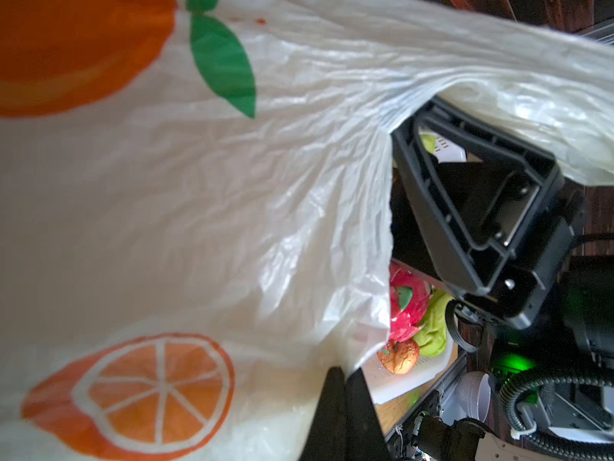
Question: Compare point (x=456, y=137) with point (x=433, y=332): which one is closer to the camera?
Answer: point (x=456, y=137)

Question: Guess how far point (x=551, y=192) is from the lens. Give it in millimeters. Leave out the unit.
Answer: 91

Question: Please estimate how far point (x=464, y=79) lies from point (x=551, y=192). Give it in millimeters. Leave out the unit.
Answer: 57

Question: Distance of point (x=390, y=103) from the lens in millimeters? Leave out the unit.
Answer: 75

Question: Point (x=558, y=125) is how far from the camera in millimeters? Leave out the unit.
Answer: 87

Question: I want to know how far point (x=433, y=332) is from point (x=390, y=103). Give it in millimeters. Leave out the unit.
Answer: 327

